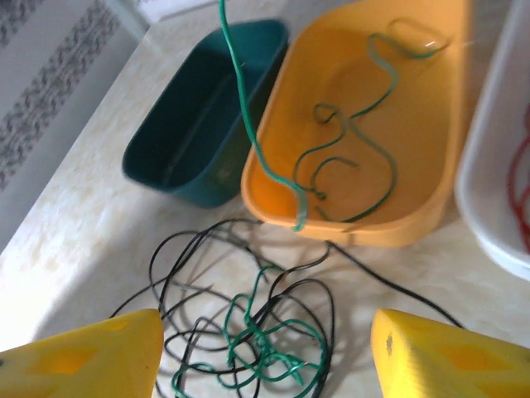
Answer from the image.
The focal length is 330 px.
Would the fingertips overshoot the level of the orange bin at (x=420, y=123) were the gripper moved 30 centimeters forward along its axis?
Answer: Yes.
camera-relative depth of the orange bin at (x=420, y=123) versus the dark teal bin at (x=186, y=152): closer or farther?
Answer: Closer.
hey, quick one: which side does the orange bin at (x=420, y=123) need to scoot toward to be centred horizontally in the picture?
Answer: Left.
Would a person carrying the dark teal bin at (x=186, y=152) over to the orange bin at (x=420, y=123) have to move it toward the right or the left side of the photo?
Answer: Right.
